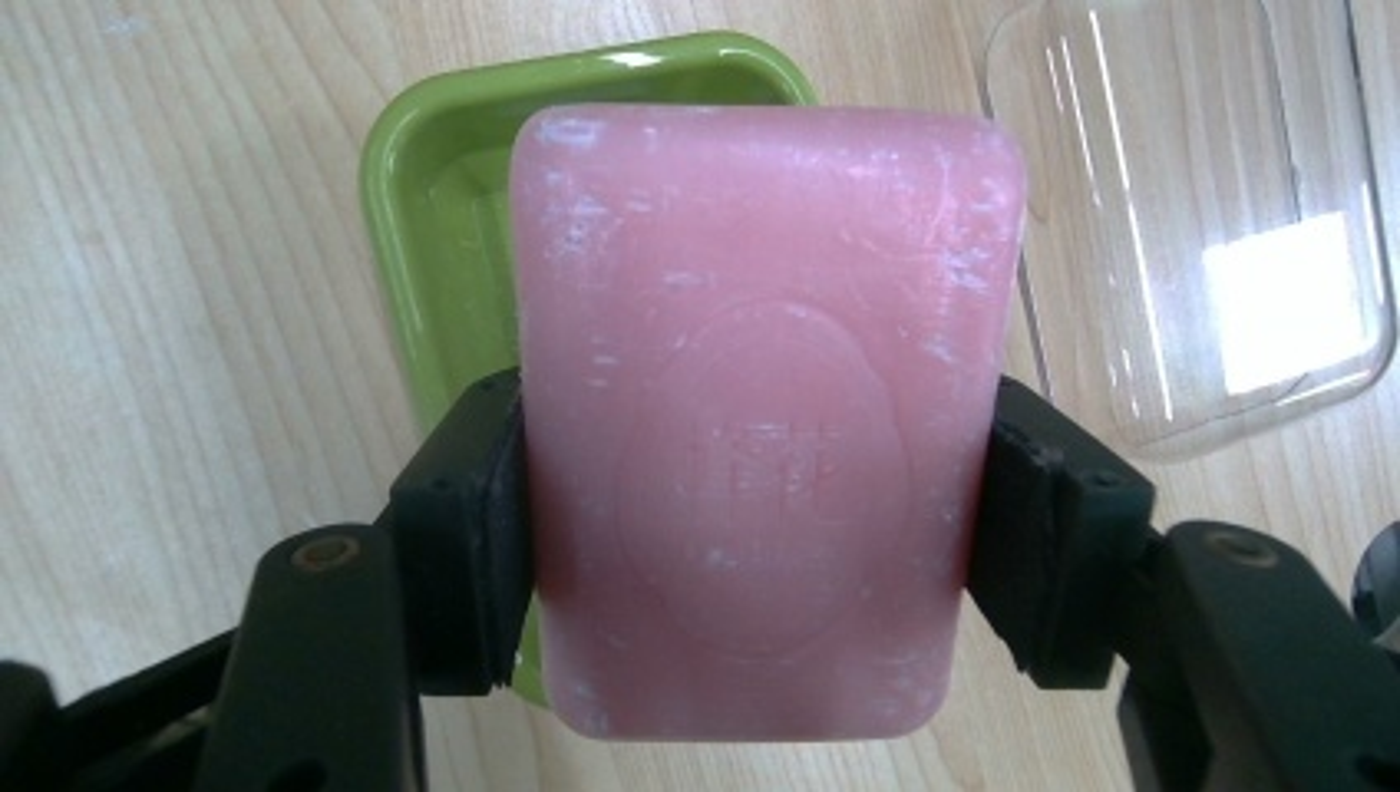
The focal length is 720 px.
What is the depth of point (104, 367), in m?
0.156
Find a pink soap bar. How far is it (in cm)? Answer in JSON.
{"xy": [764, 249], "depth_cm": 6.1}
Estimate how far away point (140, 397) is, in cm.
15.7
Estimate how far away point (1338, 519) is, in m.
0.214
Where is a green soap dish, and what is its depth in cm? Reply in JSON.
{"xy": [434, 166], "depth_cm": 14.5}
